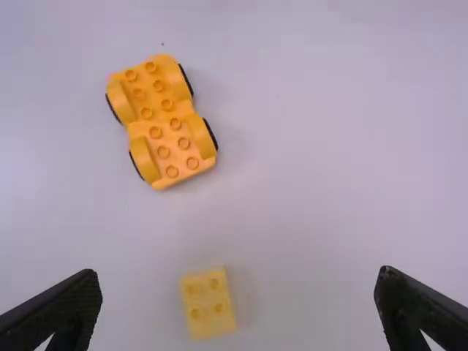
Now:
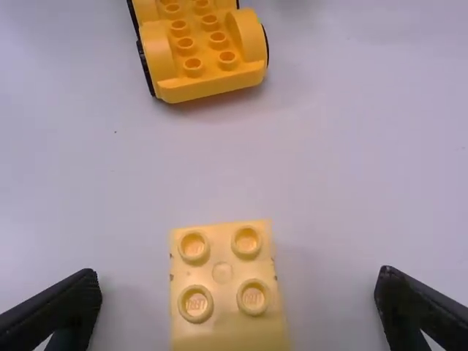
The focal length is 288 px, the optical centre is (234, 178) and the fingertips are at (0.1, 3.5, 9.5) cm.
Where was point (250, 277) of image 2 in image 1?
[217, 301]
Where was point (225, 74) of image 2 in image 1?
[192, 172]
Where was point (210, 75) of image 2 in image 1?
[183, 175]
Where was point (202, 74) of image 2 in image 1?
[178, 175]
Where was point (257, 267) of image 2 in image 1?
[220, 295]
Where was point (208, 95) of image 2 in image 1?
[183, 180]
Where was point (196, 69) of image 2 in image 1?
[173, 174]
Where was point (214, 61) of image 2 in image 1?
[184, 165]
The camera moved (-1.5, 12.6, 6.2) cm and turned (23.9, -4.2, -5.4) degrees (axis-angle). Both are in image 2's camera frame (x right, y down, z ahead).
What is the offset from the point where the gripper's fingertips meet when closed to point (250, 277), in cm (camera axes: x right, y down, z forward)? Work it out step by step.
In image 1: (217, 301)
Lens distortion: small
With the camera's turn undone = (217, 301) rotated by (-23.9, 4.2, 5.4) degrees = (214, 484)
Shift in y = 484 - 277 = 207 px
Pixels from centre = 484 - 178 = 306 px
Depth = (focal length · move down - pixels from centre · move ahead) / shift = (288 · 12.6 - 306 · 6.2) / 207 = (3628.8 - 1897.2) / 207 = 1731.6 / 207 = 8.4 cm
Right of the camera = (x - centre x) · depth / focal length = (250 - 234) · 8.4 / 288 = 0.5 cm
Down from the camera = (y - centre y) · depth / focal length = (277 - 178) · 8.4 / 288 = 2.9 cm
Offset = (right, down, depth) - fingertips = (0.5, 2.9, 8.4) - (0.1, 3.5, 9.5) = (0.4, -0.6, -1.1) cm
Between the fingers? maybe
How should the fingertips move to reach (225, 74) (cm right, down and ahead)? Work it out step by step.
In image 1: (192, 172)
Lens distortion: small
With the camera's turn undone = (192, 172) rotated by (-23.9, 4.2, 5.4) degrees = (206, 294)
Shift in y = 294 - 74 = 220 px
Pixels from centre = 294 - 178 = 116 px
Depth = (focal length · move down - pixels from centre · move ahead) / shift = (288 · 12.6 - 116 · 6.2) / 220 = (3628.8 - 719.2) / 220 = 2909.6 / 220 = 13.2 cm
Right of the camera = (x - centre x) · depth / focal length = (225 - 234) · 13.2 / 288 = -0.4 cm
Down from the camera = (y - centre y) · depth / focal length = (74 - 178) · 13.2 / 288 = -4.8 cm
Offset = (right, down, depth) - fingertips = (-0.4, -4.8, 13.2) - (0.1, 3.5, 9.5) = (-0.5, -8.3, 3.7) cm
Between the fingers? no
